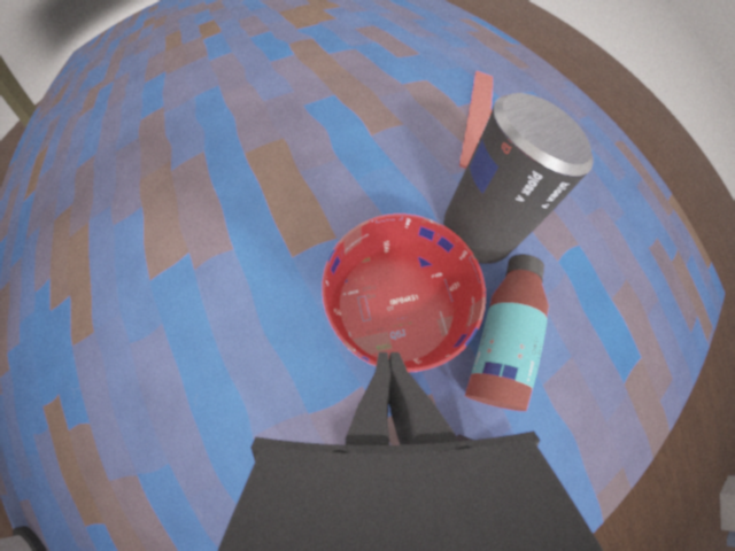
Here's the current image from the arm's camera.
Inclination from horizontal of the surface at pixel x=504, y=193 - 90°
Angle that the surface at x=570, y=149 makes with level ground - 0°
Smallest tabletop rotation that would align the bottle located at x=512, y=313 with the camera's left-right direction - 69°
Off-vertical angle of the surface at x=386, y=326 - 90°
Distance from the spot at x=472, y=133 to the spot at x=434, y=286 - 19 cm
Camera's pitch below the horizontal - 69°
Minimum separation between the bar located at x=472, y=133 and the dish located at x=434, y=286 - 11 cm
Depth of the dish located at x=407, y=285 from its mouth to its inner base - 4 cm
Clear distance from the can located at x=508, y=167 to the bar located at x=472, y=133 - 3 cm
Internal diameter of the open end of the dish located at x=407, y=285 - 10 cm
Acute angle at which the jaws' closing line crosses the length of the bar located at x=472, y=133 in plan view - 72°
